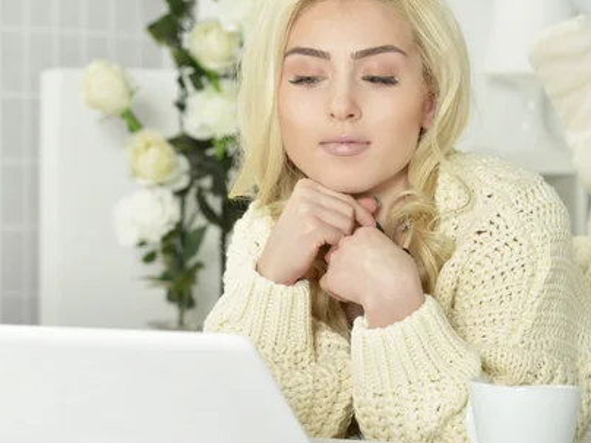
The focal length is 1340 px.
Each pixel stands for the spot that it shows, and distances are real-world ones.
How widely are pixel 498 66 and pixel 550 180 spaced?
0.34 metres

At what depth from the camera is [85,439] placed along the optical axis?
108 cm

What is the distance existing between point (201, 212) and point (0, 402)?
1.92m

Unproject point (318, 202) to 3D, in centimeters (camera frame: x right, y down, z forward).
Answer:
(3, -2, 153)

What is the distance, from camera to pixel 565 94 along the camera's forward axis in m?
2.31

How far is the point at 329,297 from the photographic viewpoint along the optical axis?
5.39 feet

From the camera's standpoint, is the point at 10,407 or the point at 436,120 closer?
the point at 10,407

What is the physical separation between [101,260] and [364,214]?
5.30ft

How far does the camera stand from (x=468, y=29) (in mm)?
3707

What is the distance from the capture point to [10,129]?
3204 mm

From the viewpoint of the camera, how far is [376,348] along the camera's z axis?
55.8 inches

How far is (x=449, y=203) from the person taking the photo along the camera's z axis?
156 cm

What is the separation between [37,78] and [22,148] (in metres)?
0.18

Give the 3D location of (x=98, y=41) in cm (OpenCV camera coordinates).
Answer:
(-49, -45, 333)

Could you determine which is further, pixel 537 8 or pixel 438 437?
pixel 537 8

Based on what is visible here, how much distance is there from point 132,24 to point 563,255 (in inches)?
79.6

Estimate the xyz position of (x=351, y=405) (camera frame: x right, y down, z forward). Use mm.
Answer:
(65, 214, 1550)

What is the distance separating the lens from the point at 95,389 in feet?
3.35

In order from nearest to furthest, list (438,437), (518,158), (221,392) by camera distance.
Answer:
(221,392), (438,437), (518,158)

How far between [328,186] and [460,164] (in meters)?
0.16

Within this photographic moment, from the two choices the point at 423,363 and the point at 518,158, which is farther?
the point at 518,158

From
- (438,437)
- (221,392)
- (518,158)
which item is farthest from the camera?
(518,158)

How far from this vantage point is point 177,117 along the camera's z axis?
3090 mm
